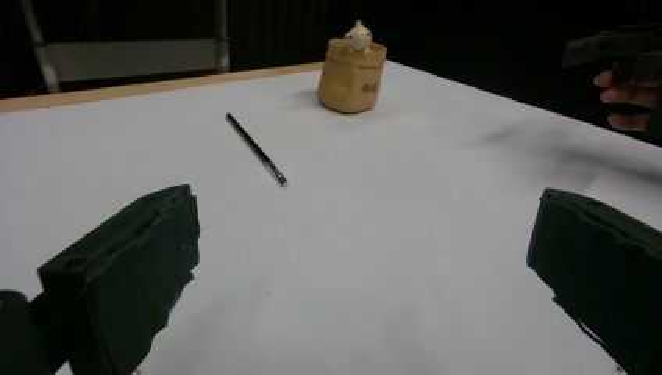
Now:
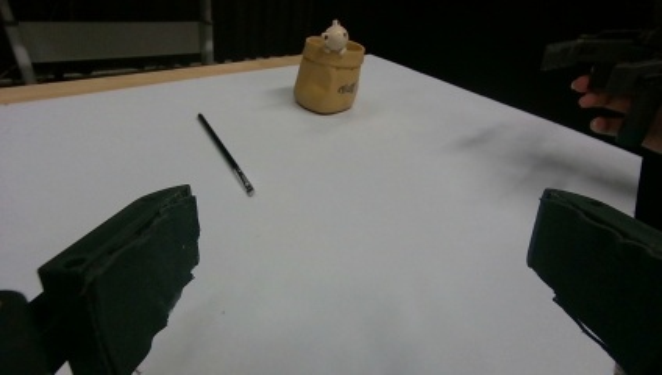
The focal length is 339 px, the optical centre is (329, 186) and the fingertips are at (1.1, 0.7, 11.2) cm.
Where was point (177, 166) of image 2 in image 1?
[209, 161]
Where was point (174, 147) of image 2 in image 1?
[205, 144]
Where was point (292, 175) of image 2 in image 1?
[322, 169]
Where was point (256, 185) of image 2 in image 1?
[289, 176]
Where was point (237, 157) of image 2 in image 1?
[268, 152]
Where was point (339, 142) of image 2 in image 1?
[365, 139]
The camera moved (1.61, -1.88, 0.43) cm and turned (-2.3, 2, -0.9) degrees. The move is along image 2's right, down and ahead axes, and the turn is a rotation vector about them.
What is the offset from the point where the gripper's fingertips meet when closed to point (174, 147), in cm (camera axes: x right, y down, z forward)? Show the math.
In image 1: (205, 144)
Lens distortion: small
Without the rotation = (205, 144) rotated by (2.3, -2, 0.9) degrees = (191, 127)
Disparity in y = 127 - 147 = -20 px
Pixels from centre = 127 - 186 = -59 px
Depth = (focal length * move down - pixels from centre * move ahead) / disparity = (339 * (-1.88) - (-59) * 0.43) / (-20) = (-637.32 - (-25.37)) / (-20) = -611.95 / (-20) = 30.6 cm
Right of the camera = (x - centre x) * depth / focal length = (174 - 329) * 30.6 / 339 = -14.0 cm
Down from the camera = (y - centre y) * depth / focal length = (147 - 186) * 30.6 / 339 = -3.5 cm
Offset = (right, down, depth) - fingertips = (-14.0, -3.5, 30.6) - (1.1, 0.7, 11.2) = (-15.1, -4.2, 19.4) cm
Would the fingertips close on that exact spot? no
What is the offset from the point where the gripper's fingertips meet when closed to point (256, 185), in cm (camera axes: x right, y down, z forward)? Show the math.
In image 1: (289, 176)
Lens distortion: small
Without the rotation = (289, 176) rotated by (2.3, -2, 0.9) degrees = (277, 162)
Disparity in y = 162 - 185 = -23 px
Pixels from centre = 162 - 186 = -24 px
Depth = (focal length * move down - pixels from centre * move ahead) / disparity = (339 * (-1.88) - (-24) * 0.43) / (-23) = (-637.32 - (-10.32)) / (-23) = -627 / (-23) = 27.3 cm
Right of the camera = (x - centre x) * depth / focal length = (256 - 329) * 27.3 / 339 = -5.9 cm
Down from the camera = (y - centre y) * depth / focal length = (185 - 186) * 27.3 / 339 = -0.1 cm
Offset = (right, down, depth) - fingertips = (-5.9, -0.1, 27.3) - (1.1, 0.7, 11.2) = (-7.0, -0.8, 16.1) cm
Would the fingertips close on that exact spot? no
